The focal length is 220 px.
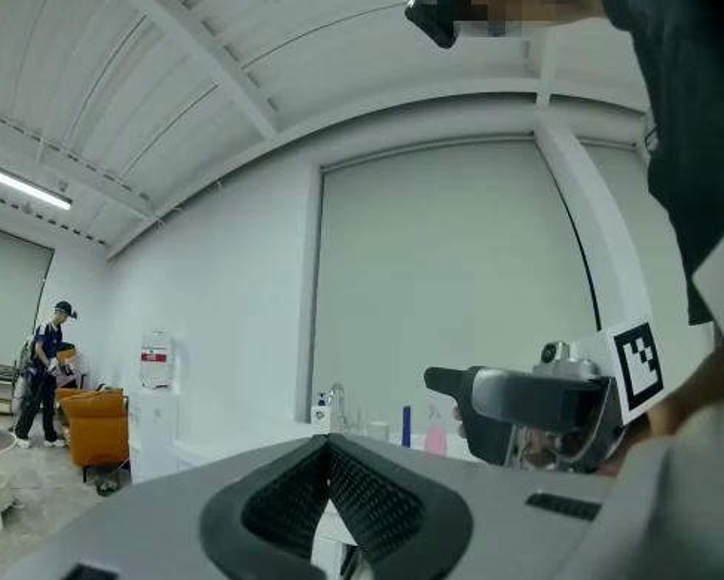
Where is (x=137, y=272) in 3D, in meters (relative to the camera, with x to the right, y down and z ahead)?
(-2.695, -0.301, 1.932)

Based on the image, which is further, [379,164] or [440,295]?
[379,164]

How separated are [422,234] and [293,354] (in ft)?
3.03

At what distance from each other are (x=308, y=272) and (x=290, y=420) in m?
0.78

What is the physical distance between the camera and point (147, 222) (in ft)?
6.26

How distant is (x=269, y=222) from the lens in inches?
53.69

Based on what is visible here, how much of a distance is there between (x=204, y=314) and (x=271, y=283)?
60.6cm

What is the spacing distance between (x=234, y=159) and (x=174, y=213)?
1.20 meters

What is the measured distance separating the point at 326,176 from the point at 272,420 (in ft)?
5.38

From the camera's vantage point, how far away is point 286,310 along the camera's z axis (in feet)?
3.64

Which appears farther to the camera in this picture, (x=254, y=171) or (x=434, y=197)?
(x=254, y=171)

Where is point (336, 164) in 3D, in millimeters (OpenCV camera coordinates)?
(-160, -926, 1557)

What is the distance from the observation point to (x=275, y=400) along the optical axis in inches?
37.84

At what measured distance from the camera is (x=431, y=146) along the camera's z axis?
4.577 feet

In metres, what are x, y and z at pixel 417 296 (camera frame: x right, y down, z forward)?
(0.272, 0.031, 1.114)

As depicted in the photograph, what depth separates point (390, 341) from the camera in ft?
3.52

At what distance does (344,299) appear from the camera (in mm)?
1216

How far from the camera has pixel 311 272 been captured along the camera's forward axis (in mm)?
1265

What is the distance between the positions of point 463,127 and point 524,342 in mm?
1331

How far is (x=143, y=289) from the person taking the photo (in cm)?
174.8

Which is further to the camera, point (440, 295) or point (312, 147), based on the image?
point (312, 147)
